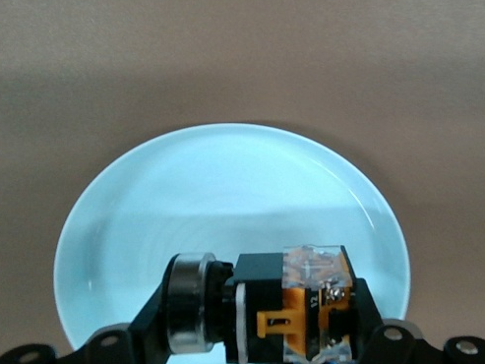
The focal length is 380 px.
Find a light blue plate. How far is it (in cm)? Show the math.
Location: (227, 190)
Edges: (58, 244), (392, 212)
Size in pixels = √((392 - 58)² + (244 - 212)²) = 336 px
Physical size ≈ 16.6 cm
Depth = focal length × physical size / size in pixels = 380 × 16.6 / 336 = 18.8 cm
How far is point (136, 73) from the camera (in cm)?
18.5
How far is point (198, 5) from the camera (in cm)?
18.0
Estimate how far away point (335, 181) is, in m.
0.200
